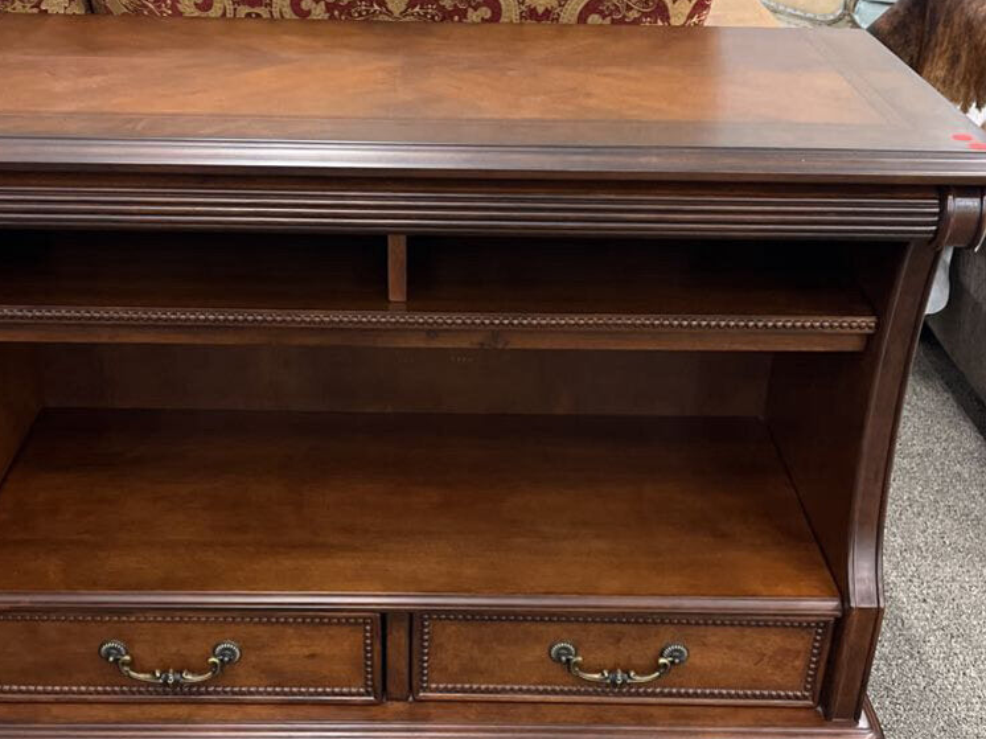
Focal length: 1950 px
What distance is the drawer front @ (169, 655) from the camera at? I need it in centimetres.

219.5

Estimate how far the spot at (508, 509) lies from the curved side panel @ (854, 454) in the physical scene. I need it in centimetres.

41.0

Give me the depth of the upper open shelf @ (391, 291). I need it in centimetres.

198.6

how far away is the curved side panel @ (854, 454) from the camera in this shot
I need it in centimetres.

211.2

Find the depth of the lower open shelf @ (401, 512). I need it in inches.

89.2

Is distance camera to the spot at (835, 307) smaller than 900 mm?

No.

